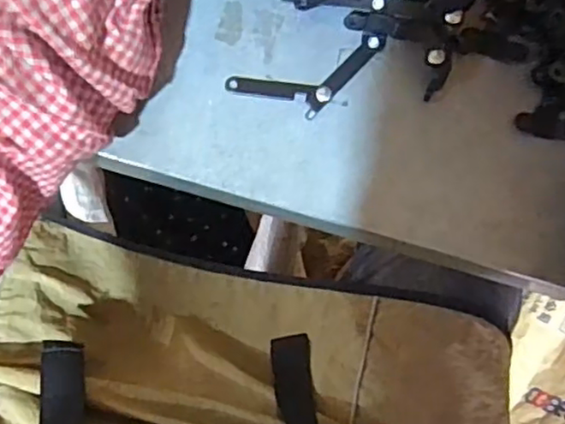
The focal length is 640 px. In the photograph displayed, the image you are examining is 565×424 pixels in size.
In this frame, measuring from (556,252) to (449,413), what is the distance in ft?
0.722

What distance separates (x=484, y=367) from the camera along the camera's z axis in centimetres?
51.2

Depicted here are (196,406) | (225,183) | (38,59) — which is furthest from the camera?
(196,406)

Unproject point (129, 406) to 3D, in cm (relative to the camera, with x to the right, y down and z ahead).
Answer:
(-11.2, 14.3, 46.4)

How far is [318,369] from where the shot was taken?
1.756ft

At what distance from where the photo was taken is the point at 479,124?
0.335m

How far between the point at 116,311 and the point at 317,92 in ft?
1.088

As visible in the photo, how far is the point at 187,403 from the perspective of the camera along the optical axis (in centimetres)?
48.2

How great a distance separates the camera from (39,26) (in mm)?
228

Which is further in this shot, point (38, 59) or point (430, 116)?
point (430, 116)

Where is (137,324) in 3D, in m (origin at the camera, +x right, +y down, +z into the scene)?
(-0.130, 0.101, 0.570)

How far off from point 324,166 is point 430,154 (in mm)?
55

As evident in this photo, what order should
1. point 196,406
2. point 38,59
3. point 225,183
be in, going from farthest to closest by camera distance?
point 196,406 → point 225,183 → point 38,59

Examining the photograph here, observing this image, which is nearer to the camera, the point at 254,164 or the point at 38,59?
the point at 38,59

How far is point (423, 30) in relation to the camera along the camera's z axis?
0.328m

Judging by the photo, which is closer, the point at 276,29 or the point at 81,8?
the point at 81,8

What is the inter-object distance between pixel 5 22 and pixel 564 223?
273mm

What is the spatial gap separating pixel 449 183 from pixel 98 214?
392mm

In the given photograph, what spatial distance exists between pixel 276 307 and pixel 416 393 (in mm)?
150

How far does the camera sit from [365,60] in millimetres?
330

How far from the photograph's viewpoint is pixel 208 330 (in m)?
0.577

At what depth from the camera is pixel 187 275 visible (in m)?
0.609

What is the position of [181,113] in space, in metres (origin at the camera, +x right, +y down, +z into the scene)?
(-0.050, -0.048, 0.317)
